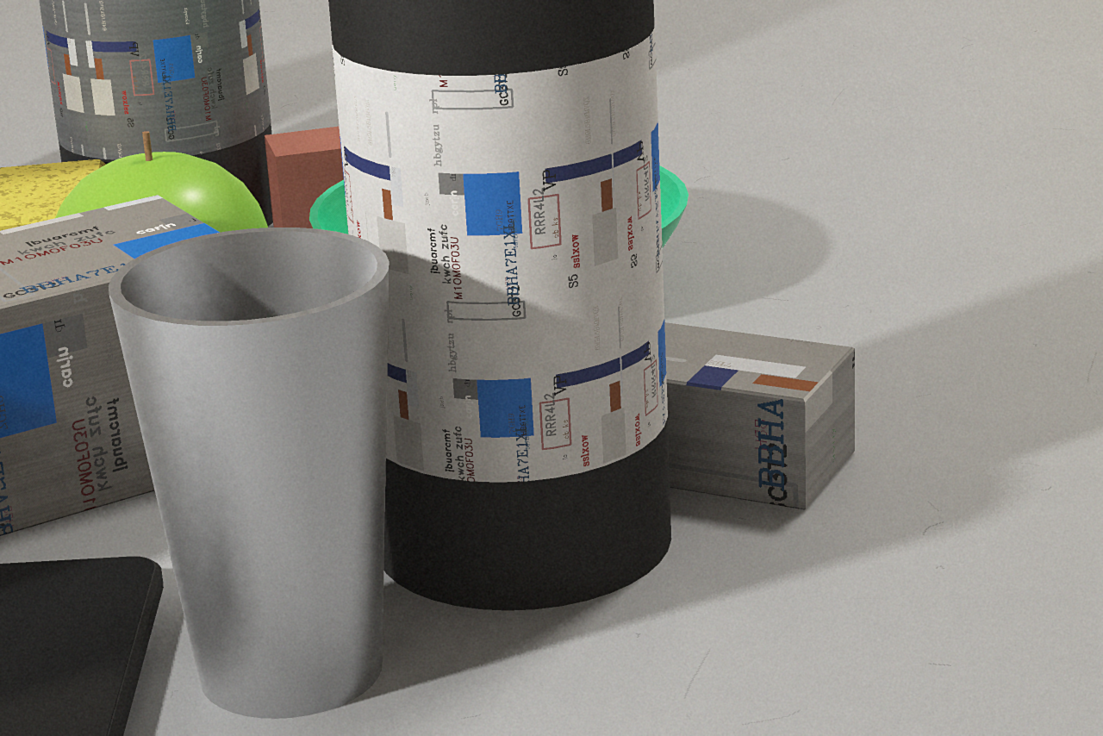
| farther from camera (the point at x=496, y=433 vs the point at x=139, y=438) | the point at x=139, y=438 |
| the cup at x=267, y=454 depth from viewpoint | 0.573m |
| the point at x=440, y=333 depth value | 0.629m |
| the point at x=90, y=666 depth estimate | 0.623m |
| distance camera to the point at x=339, y=445 | 0.581m |
| the point at x=349, y=155 range from camera | 0.633m |
| lens-to-point at x=339, y=324 distance | 0.567m |
